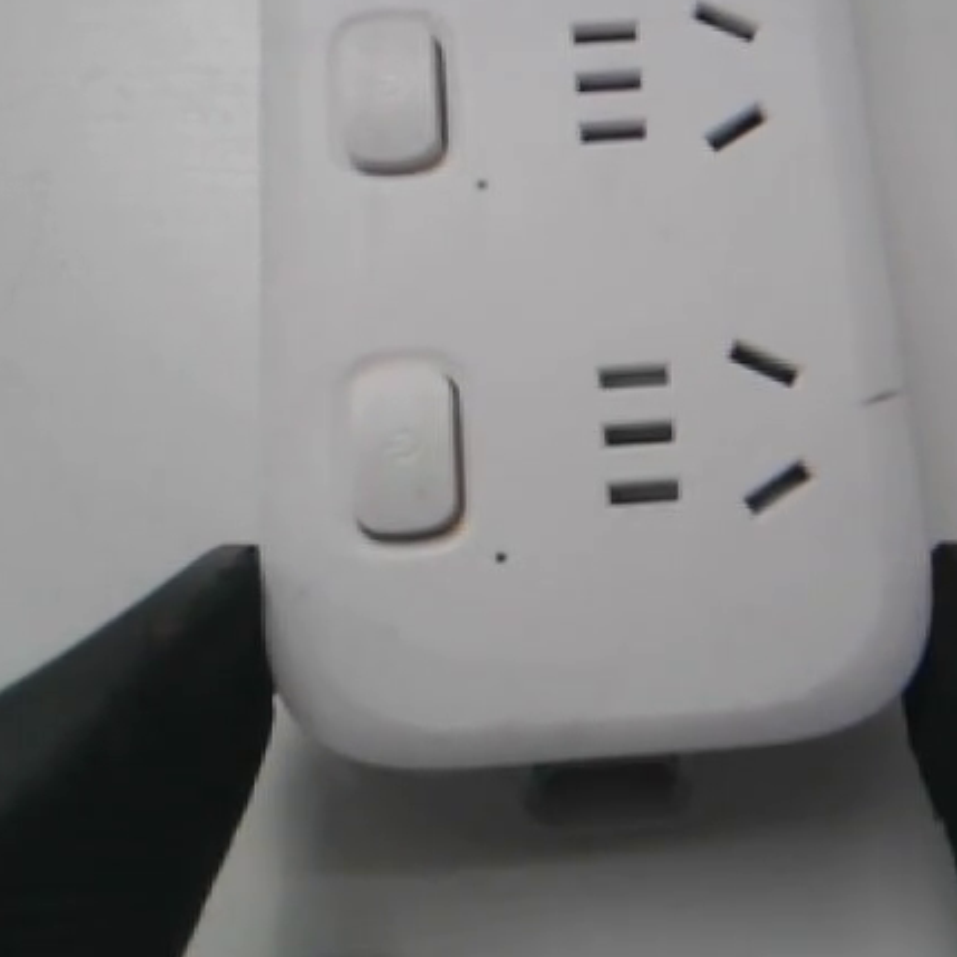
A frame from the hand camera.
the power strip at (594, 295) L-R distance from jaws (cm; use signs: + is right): -0.1
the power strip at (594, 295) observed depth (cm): 11.8
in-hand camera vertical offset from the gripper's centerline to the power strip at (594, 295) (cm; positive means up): 3.9
